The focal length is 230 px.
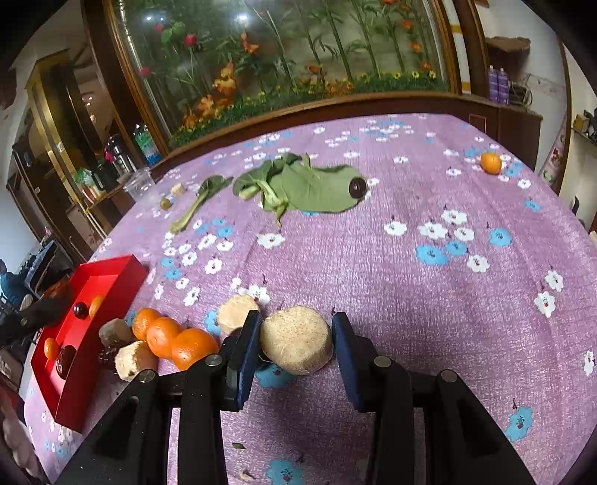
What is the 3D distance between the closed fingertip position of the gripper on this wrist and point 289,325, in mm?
18

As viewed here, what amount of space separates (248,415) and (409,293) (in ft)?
0.44

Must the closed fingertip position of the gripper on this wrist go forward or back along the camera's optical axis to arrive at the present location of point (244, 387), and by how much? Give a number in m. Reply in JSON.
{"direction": "back", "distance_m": 0.058}

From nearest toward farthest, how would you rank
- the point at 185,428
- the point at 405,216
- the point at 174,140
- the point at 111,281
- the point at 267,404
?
the point at 185,428 → the point at 267,404 → the point at 405,216 → the point at 111,281 → the point at 174,140

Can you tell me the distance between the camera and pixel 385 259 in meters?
0.17

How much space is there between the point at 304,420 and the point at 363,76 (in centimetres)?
135.4

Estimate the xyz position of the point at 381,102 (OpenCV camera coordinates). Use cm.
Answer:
(43.7, -78.7, 90.3)

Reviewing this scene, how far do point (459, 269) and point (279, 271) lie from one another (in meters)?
0.15

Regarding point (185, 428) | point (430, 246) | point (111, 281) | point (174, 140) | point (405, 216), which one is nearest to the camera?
point (185, 428)

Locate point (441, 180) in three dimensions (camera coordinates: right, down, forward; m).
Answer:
(0.178, -0.093, 0.225)

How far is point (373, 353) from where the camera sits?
8.3 centimetres

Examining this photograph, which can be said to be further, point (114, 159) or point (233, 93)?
point (114, 159)

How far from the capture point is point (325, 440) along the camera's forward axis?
94 millimetres

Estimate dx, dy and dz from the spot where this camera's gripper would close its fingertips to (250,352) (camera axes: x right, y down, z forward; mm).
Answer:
(-19, 3, -42)

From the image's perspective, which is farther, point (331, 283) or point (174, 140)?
point (174, 140)

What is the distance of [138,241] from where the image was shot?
0.34 metres

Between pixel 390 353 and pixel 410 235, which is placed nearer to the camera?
pixel 390 353

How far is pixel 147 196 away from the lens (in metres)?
0.43

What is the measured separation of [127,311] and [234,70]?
1277 mm

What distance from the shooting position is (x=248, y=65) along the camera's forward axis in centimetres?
88.5

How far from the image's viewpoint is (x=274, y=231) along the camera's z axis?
0.23 meters

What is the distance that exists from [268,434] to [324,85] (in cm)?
132.8

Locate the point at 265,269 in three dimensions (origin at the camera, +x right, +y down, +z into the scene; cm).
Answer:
(-2.6, 1.0, 19.7)

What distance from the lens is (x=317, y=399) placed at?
0.11 meters

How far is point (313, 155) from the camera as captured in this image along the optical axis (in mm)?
370

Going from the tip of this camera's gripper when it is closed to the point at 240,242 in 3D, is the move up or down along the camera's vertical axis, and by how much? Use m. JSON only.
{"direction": "up", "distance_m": 0.052}

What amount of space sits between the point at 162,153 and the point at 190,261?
1434 mm
